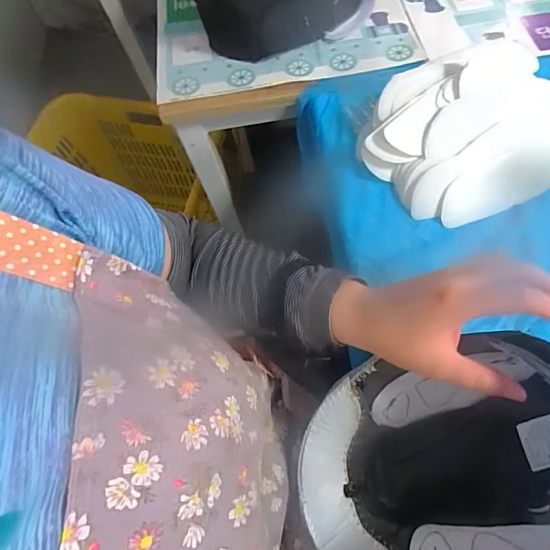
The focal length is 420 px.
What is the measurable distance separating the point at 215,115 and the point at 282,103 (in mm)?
97

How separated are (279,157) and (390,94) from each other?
1.066m

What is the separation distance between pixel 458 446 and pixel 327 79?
1.672 ft

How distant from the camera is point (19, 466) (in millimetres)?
206

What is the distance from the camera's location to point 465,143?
0.455 metres

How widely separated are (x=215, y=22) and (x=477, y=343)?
22.23 inches

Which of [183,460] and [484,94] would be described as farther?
[484,94]

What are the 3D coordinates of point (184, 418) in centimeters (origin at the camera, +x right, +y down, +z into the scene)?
(-5.3, 8.9, 27.4)

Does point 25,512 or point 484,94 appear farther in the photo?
point 484,94

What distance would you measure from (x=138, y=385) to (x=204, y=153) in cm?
50.3

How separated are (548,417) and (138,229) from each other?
34.8 cm

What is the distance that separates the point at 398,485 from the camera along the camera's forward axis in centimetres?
33.7

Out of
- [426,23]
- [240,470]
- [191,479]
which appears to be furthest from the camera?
[426,23]

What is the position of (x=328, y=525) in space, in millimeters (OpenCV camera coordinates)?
(49, 212, 357)

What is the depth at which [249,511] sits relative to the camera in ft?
0.964

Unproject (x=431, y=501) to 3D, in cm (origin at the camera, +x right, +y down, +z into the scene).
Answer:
(12.7, 18.1, 32.2)

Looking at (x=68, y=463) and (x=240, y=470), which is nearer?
(x=68, y=463)

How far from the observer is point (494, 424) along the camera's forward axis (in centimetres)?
32.0

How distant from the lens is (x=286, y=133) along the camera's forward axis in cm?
144.7

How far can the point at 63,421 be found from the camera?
226mm

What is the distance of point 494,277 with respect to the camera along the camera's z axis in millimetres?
266

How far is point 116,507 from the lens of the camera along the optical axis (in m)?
0.229

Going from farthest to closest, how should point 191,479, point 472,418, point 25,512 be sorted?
point 472,418 > point 191,479 > point 25,512
